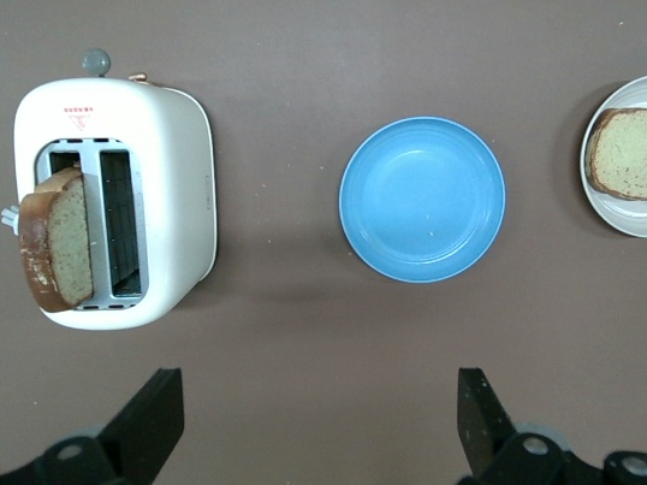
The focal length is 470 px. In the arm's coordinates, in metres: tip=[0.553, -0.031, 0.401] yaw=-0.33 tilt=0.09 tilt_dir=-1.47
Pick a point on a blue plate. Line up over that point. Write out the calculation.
Blue plate: at (423, 187)
Going straight down, the gripper lands at: (330, 196)
Offset right in the image ≈ 0.114 m
Offset up in the image ≈ 0.009 m
Image right, in the arm's axes = (cos(yaw), sin(yaw)) = (cos(-0.33), sin(-0.33)) = (0.946, -0.324)
Image up, in the arm's axes = (-sin(yaw), cos(yaw)) = (0.324, 0.946)
Move = offset right × image right + offset up × image up = 0.114 × (0.946, -0.324) + 0.009 × (0.324, 0.946) = (0.111, -0.028) m
Goal = tip + move = (0.553, -0.031) + (0.111, -0.028) = (0.664, -0.059) m
Distance to move = √(0.111² + (-0.028)²) = 0.114 m
Lined up before moving (within 0.02 m)? 0.114 ≥ 0.02, so no
